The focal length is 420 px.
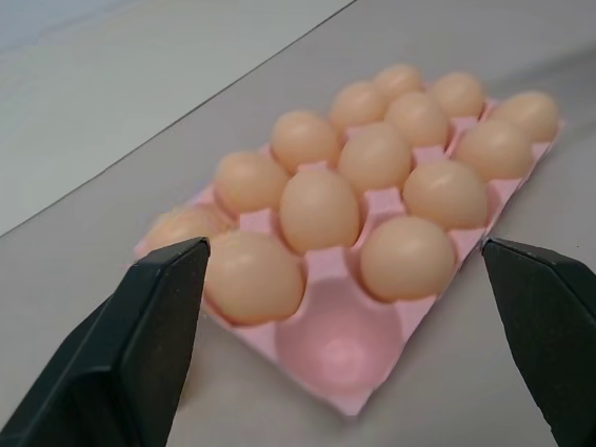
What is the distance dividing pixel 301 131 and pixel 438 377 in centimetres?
14.8

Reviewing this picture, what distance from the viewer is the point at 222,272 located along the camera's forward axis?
0.170m

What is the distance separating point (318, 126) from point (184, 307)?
0.595 ft

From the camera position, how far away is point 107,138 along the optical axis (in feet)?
1.163

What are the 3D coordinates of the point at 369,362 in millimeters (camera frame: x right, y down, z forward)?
(29, 57, 169)

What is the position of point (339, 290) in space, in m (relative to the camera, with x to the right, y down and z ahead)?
(0.018, 0.029, 0.177)

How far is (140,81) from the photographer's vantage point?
44.0 cm

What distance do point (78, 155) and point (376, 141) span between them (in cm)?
25.2

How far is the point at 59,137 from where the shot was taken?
36.9 centimetres

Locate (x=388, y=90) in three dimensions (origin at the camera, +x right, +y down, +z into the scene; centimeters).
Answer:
(6.1, -9.1, 28.3)

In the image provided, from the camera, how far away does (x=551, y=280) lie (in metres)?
0.075

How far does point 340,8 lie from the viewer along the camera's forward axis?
0.535 m

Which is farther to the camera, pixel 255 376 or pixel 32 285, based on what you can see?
pixel 32 285

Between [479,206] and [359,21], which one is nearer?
[479,206]

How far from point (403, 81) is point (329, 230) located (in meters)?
0.148

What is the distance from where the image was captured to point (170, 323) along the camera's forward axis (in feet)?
0.247

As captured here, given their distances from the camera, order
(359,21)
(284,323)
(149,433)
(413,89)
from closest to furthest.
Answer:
(149,433) → (284,323) → (413,89) → (359,21)

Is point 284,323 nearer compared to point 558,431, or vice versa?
point 558,431

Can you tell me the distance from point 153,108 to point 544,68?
351 mm

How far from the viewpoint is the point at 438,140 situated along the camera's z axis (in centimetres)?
23.8

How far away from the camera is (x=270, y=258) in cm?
17.7

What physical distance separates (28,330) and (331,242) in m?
0.162

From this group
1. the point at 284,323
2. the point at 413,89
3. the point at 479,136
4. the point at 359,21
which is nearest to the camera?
the point at 284,323
